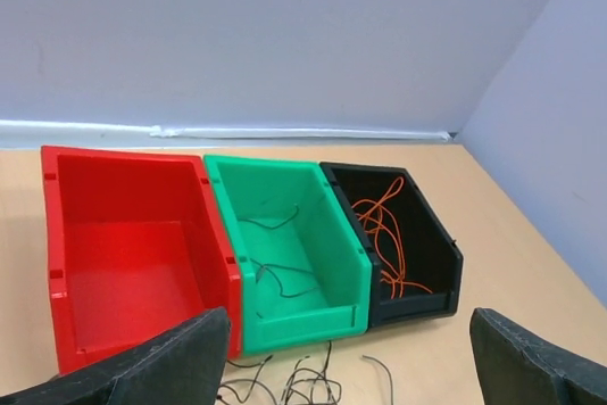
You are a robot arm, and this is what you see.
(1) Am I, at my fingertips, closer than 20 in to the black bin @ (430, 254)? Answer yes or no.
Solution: Yes
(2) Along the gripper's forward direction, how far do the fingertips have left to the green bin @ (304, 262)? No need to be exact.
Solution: The green bin @ (304, 262) is 0.22 m ahead.
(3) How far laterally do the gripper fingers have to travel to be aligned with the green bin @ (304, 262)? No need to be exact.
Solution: It's 0.06 m left.
